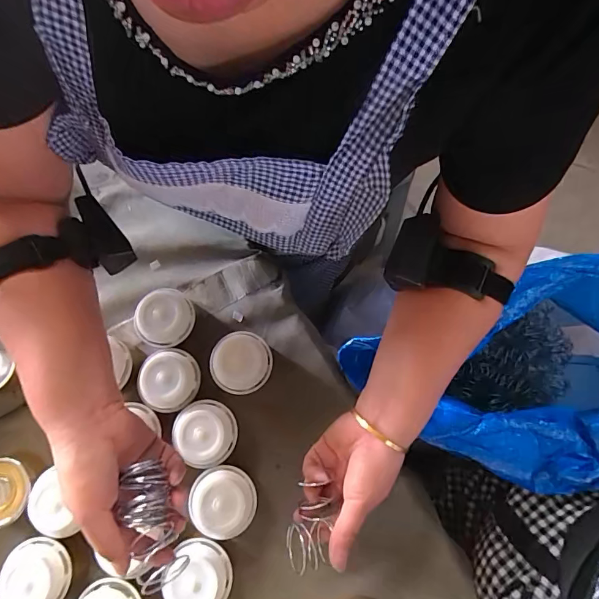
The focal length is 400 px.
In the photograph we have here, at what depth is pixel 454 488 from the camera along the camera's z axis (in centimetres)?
52.4

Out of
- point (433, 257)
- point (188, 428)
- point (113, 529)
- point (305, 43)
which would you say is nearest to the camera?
point (305, 43)

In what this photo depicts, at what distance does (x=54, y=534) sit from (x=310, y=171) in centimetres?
41.6

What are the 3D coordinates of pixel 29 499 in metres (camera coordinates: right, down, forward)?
(-0.272, 0.202, 0.401)

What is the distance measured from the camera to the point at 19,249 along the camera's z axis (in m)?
0.319

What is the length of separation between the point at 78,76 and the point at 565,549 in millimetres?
561

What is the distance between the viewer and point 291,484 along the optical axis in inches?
17.46

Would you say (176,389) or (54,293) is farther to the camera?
(176,389)

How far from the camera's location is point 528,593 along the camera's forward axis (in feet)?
1.241

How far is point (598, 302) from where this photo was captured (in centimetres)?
47.8

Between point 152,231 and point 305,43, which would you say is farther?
point 152,231

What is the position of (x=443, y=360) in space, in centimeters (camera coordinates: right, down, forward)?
(12.6, 5.3, 34.8)

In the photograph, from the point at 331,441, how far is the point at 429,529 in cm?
15.9

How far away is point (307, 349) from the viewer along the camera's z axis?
1.561ft

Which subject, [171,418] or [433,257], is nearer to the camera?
[433,257]

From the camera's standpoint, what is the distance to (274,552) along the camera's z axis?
428mm

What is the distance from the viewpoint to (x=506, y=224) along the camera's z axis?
0.328 metres

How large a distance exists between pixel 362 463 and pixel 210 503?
0.159 m

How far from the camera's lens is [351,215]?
0.290 metres

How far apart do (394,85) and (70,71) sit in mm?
190

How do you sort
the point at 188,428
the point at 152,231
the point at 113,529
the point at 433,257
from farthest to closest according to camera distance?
the point at 152,231 → the point at 188,428 → the point at 433,257 → the point at 113,529

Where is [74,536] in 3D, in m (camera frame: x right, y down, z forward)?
(-0.230, 0.242, 0.406)

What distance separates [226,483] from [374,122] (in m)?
0.353
